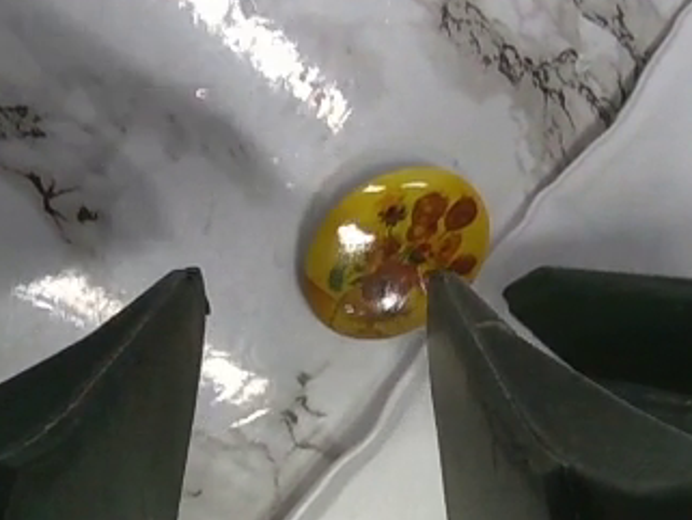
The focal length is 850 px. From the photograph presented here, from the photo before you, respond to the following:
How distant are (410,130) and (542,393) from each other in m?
0.094

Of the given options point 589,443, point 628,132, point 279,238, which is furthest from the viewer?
point 628,132

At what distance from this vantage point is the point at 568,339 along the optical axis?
0.625ft

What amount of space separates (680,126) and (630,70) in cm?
2.5

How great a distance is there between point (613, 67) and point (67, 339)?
13.6cm

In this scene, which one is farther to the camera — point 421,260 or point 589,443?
point 421,260

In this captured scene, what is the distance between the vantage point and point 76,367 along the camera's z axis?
10.0 centimetres

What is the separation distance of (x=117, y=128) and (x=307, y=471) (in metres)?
0.100

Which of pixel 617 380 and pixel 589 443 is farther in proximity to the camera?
pixel 617 380

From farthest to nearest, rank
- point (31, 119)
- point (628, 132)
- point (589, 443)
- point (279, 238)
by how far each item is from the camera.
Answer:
point (628, 132) > point (279, 238) > point (31, 119) > point (589, 443)

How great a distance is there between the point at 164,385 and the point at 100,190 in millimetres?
47

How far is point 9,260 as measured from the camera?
0.148 metres

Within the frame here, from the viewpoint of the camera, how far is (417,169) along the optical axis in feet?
0.577

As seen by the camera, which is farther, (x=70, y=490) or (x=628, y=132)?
(x=628, y=132)

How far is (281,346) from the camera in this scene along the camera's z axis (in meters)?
0.186

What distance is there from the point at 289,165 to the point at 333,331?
1.71 inches

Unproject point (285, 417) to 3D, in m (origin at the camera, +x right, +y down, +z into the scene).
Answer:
(-0.014, 0.035, 0.196)

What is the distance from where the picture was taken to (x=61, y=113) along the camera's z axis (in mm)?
141

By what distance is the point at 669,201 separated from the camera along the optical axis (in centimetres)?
22.7

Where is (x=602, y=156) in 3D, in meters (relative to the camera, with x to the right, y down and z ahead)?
(0.063, -0.026, 0.206)

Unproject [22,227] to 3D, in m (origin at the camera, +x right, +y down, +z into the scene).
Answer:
(-0.056, -0.006, 0.146)

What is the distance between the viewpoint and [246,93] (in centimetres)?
15.5

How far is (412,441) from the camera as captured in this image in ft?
0.724
